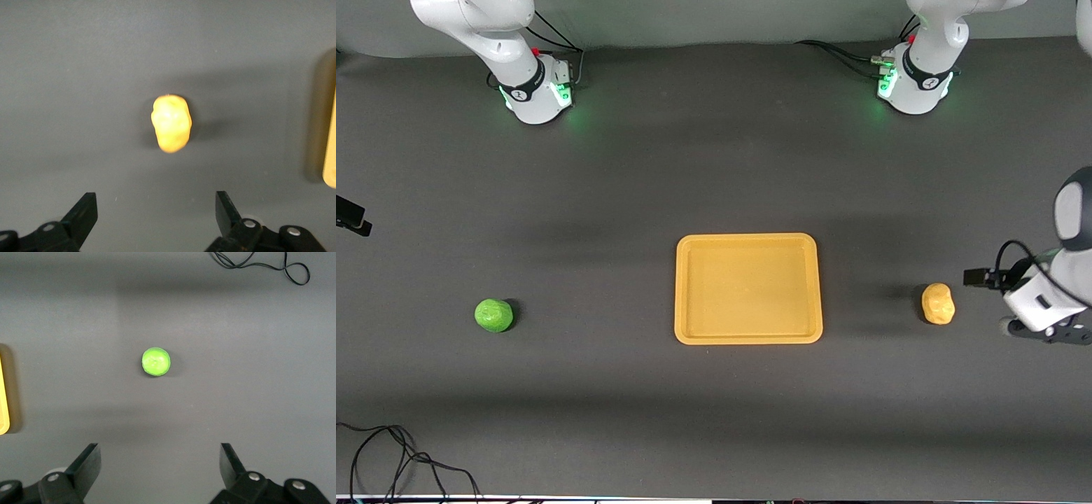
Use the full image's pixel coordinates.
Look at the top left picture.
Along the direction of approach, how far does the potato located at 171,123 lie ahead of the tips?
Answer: Roughly 14.9 centimeters.
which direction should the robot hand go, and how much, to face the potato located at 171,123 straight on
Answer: Right: 1.3 centimeters, up: 5.7 centimeters.
